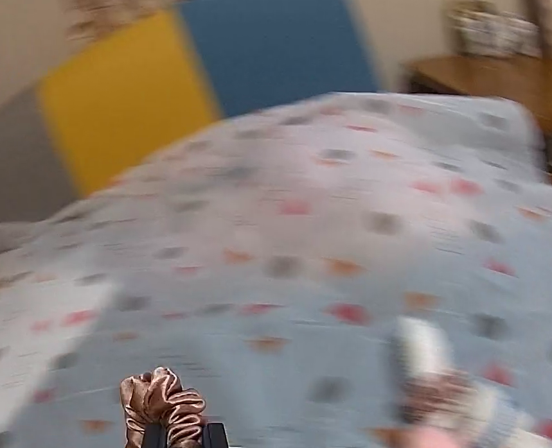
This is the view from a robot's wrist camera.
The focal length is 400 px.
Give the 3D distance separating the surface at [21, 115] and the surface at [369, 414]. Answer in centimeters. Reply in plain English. Measured point to point, the surface at [21, 115] and the surface at [369, 414] are 99.1 centimetres apart.
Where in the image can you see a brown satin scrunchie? [163, 401]
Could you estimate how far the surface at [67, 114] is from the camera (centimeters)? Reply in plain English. Looking through the camera, the surface at [67, 114] is about 83.1 centimetres away.
